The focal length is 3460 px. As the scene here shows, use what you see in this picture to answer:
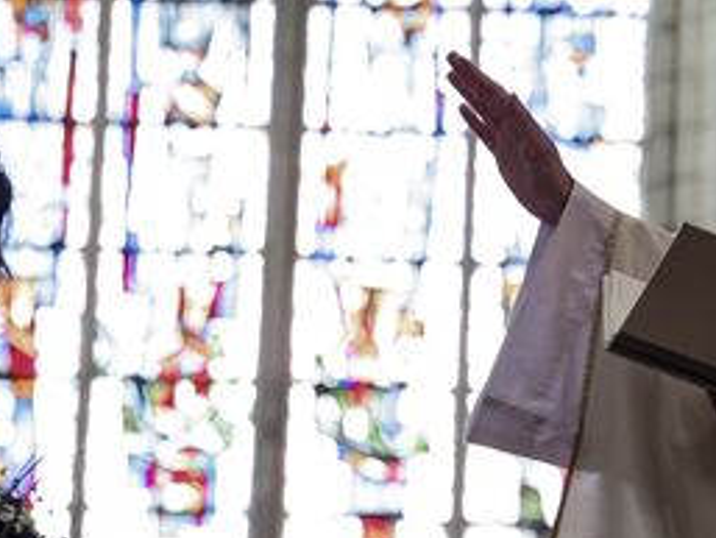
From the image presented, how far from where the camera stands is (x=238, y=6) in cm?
1092

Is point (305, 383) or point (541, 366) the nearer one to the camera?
point (541, 366)

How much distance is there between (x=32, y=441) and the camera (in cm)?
1050

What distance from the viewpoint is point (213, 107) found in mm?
10844

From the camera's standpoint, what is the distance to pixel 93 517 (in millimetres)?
10471

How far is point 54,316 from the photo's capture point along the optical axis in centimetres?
1065

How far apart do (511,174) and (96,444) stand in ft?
18.7

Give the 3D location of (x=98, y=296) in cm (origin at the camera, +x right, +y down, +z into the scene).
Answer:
(-80, 9, 1066)

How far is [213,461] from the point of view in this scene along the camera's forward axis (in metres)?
10.5

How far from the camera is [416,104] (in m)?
10.9

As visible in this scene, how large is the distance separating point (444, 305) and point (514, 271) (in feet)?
0.80

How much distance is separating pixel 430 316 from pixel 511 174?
5.70 m

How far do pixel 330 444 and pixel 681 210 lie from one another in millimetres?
1279

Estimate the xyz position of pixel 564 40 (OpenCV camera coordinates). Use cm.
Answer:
(64, -71, 1086)

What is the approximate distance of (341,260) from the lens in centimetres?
1071

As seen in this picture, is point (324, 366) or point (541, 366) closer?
point (541, 366)

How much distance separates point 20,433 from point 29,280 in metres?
0.49

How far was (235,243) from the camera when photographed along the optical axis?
10.7 meters

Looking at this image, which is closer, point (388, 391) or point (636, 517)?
point (636, 517)

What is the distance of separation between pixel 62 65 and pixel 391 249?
119cm

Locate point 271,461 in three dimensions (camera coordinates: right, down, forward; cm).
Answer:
(-26, 58, 1048)
